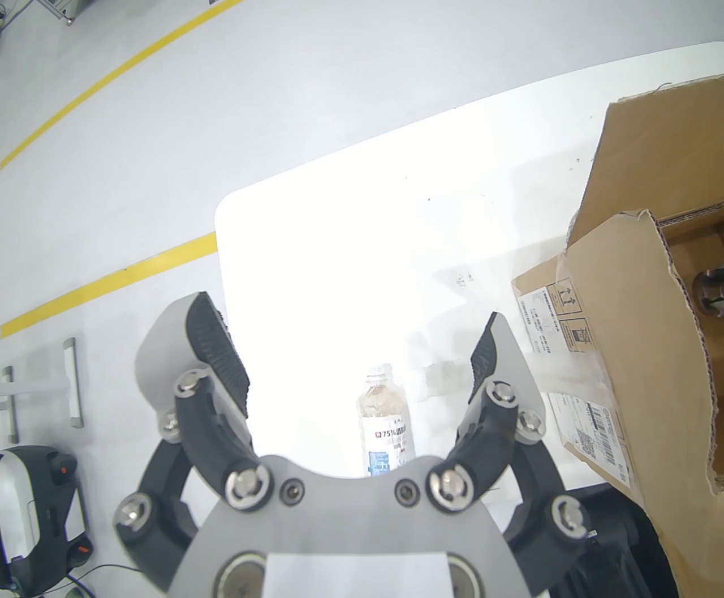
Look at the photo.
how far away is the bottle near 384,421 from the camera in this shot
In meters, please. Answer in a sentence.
The estimated depth of the bottle near 384,421 from the camera is 0.346 meters.
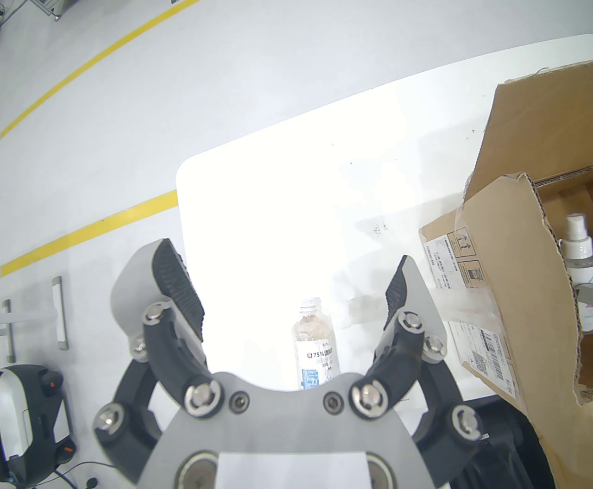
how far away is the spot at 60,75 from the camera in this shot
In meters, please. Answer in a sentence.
The estimated depth of the spot at 60,75 from the camera is 1.632 meters.
